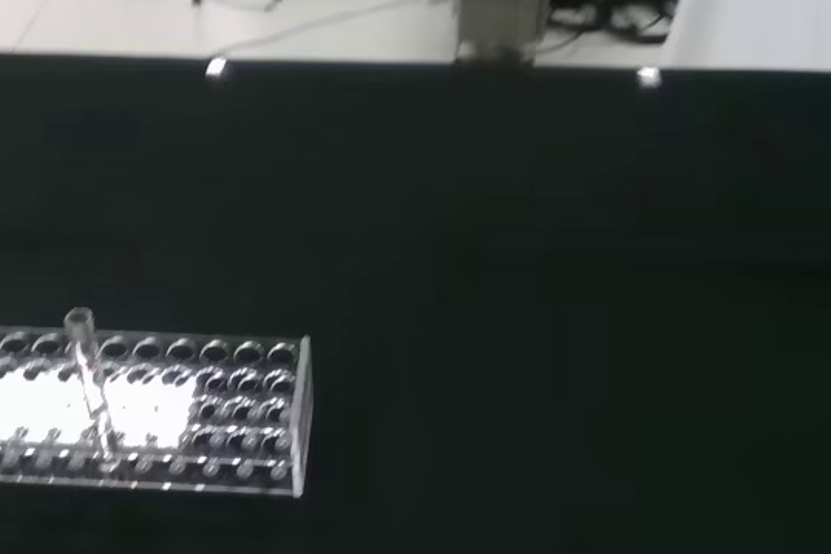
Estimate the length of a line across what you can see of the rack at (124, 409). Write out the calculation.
Actual span ≈ 10.5 cm
Edges: (111, 487), (118, 332)
Span in pixels = √((118 − 111)² + (487 − 332)²) = 155 px
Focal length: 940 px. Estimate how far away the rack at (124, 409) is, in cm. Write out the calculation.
Depth = focal length × actual span / span in pixels = 940 × 10.5 / 155 = 63.7 cm
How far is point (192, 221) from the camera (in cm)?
87.8
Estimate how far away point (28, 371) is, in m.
0.67
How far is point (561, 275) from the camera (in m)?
0.82
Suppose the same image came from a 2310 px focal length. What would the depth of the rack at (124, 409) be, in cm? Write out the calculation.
Depth = focal length × actual span / span in pixels = 2310 × 10.5 / 155 = 156.5 cm
